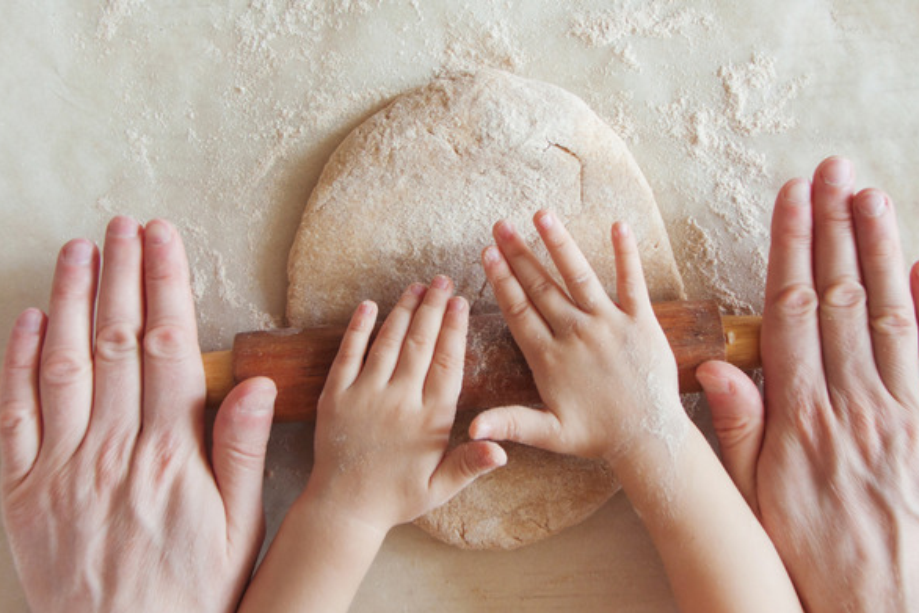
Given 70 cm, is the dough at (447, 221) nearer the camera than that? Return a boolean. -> true
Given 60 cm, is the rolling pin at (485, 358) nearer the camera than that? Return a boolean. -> true
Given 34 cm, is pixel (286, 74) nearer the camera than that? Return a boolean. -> false
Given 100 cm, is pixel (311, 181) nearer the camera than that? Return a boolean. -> true
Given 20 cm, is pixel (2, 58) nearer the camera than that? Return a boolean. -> false
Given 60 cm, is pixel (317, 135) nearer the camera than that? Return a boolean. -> true
